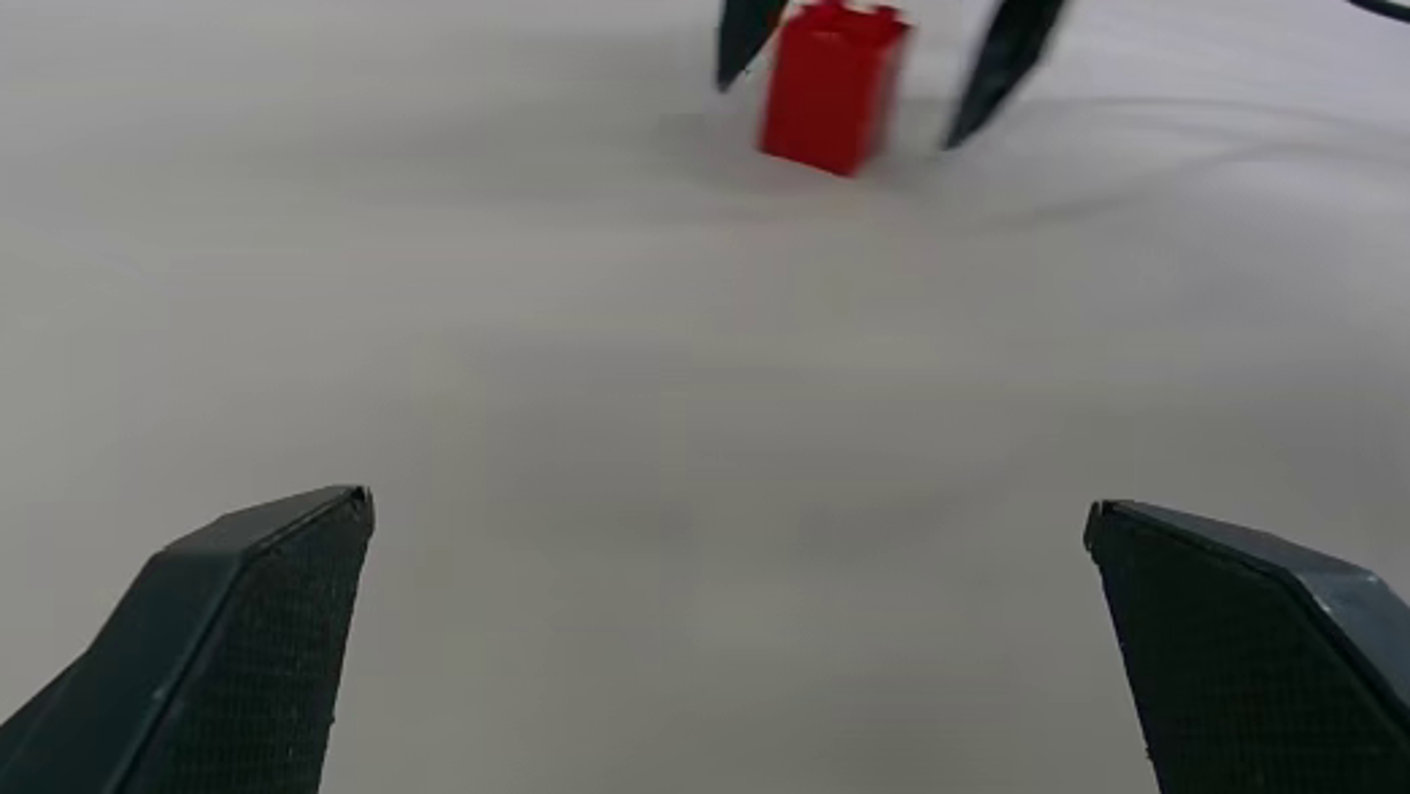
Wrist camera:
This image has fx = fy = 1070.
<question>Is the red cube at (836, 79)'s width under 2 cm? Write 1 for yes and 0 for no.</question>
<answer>0</answer>
